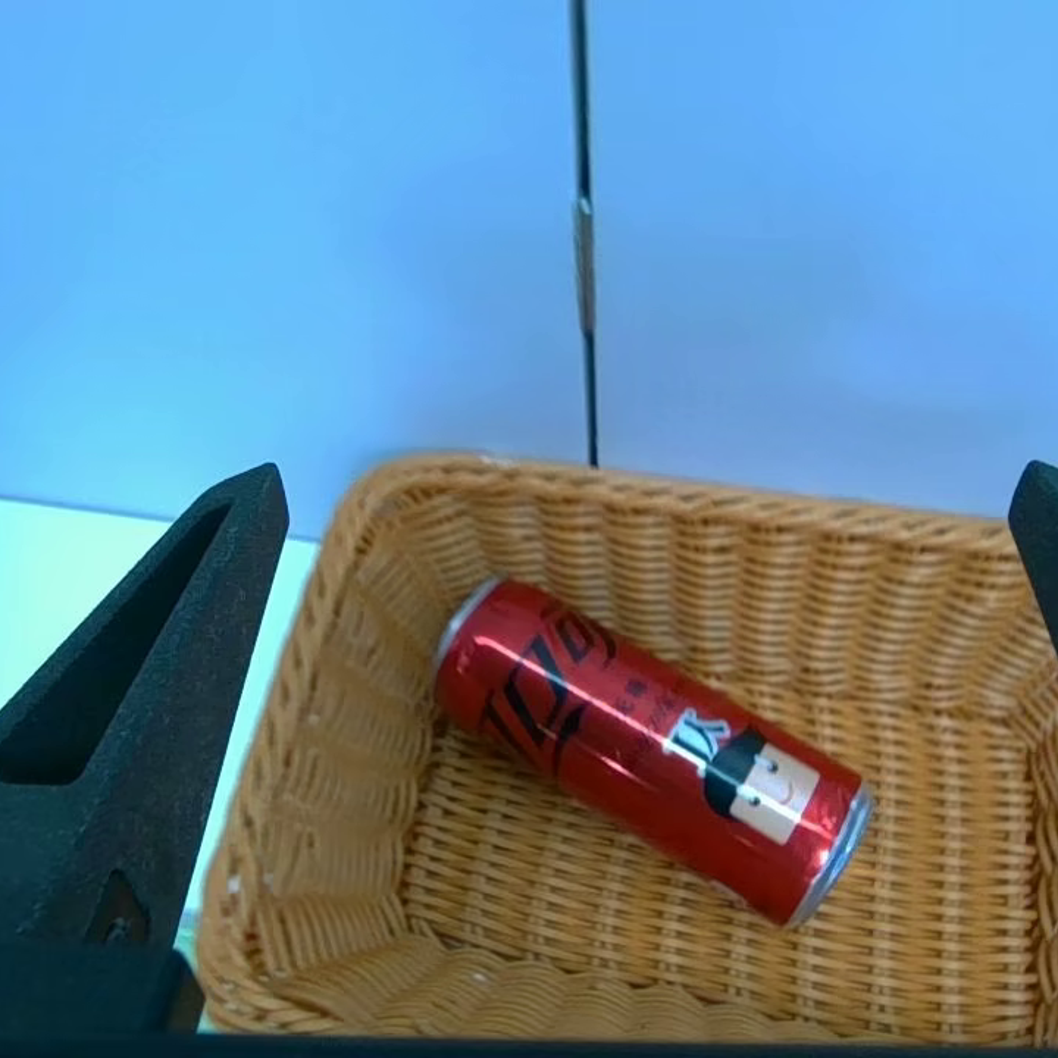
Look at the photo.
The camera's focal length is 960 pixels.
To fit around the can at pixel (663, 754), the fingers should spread 5.5 centimetres.
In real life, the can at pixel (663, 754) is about 15.4 centimetres long.
